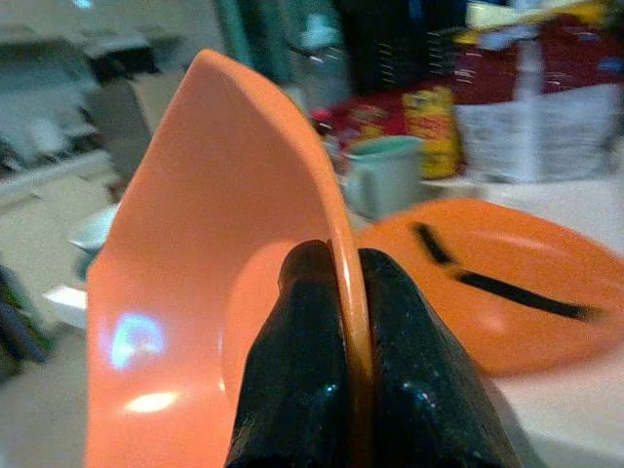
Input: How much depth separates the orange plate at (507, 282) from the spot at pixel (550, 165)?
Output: 142 mm.
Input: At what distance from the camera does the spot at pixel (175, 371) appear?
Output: 207 mm.
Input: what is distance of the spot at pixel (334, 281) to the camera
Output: 71 mm.
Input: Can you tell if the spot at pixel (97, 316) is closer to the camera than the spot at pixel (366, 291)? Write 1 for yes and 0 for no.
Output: 0
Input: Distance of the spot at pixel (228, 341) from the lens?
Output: 197 mm.
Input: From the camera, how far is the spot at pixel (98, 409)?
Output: 201 mm.
